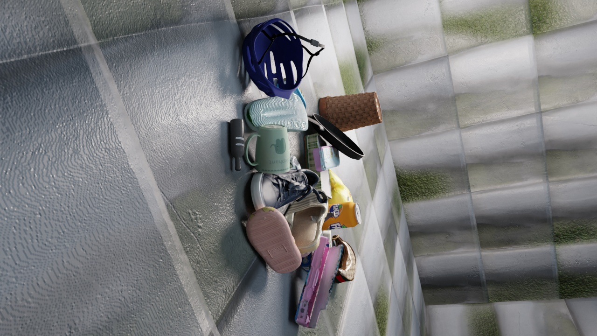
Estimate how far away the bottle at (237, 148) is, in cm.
92.5
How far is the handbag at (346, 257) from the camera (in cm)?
145.6
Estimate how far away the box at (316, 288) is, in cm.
111.8
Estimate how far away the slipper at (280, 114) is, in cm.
110.7
